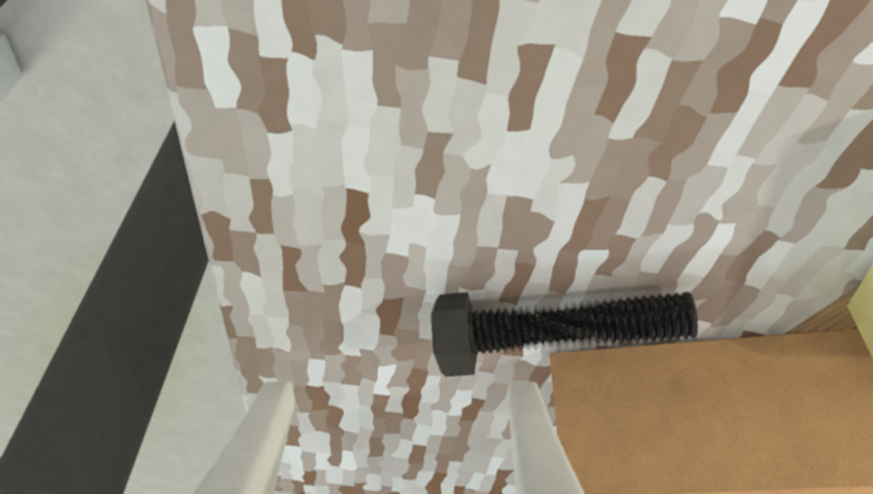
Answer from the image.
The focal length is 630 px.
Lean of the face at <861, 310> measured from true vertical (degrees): 0°
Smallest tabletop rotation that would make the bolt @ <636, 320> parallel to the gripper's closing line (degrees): 10°
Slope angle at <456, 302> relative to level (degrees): 60°
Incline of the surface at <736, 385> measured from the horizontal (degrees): 90°
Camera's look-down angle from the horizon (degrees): 41°
